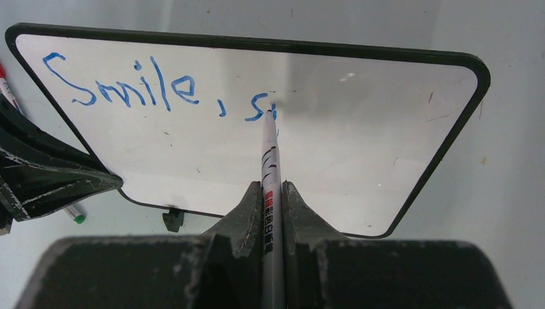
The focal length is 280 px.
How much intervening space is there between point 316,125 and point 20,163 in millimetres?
241

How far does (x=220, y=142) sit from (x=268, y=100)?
6.1cm

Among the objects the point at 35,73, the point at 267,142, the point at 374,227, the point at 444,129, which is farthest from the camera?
the point at 374,227

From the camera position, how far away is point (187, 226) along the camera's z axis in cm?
33.8

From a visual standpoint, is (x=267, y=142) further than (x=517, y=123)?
No

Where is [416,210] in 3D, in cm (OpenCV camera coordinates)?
(15.8, 6.1, 30.8)

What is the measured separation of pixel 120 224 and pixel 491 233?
0.437 m

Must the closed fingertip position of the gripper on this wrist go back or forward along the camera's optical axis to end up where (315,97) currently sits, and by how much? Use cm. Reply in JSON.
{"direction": "forward", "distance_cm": 2.5}

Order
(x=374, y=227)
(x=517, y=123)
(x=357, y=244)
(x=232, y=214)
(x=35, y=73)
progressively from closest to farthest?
(x=357, y=244)
(x=232, y=214)
(x=35, y=73)
(x=374, y=227)
(x=517, y=123)

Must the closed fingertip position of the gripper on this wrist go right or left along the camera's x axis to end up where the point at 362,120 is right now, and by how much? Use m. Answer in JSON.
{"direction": "right", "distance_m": 0.058}

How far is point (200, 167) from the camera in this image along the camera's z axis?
0.250 meters

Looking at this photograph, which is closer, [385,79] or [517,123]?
[385,79]

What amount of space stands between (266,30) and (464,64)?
0.800 feet

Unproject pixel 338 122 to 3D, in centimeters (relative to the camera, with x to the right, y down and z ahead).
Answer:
(4.3, -2.2, 18.5)

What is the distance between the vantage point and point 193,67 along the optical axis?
172 mm

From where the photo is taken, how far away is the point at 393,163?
204 mm

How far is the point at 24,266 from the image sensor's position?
0.366 meters

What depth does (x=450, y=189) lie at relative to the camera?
0.998 feet

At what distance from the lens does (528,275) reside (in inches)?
11.52

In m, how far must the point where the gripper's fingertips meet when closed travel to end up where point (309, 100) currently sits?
0.063

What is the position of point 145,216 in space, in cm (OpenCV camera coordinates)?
(-16.3, 7.6, 34.6)

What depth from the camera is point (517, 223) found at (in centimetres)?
29.5

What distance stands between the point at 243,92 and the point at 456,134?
0.138 meters

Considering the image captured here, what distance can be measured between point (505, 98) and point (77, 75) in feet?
1.329

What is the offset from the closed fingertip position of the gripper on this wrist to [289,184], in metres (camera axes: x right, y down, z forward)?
(0.007, -0.004, -0.018)

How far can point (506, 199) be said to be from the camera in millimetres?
297

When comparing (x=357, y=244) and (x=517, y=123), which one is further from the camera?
(x=517, y=123)
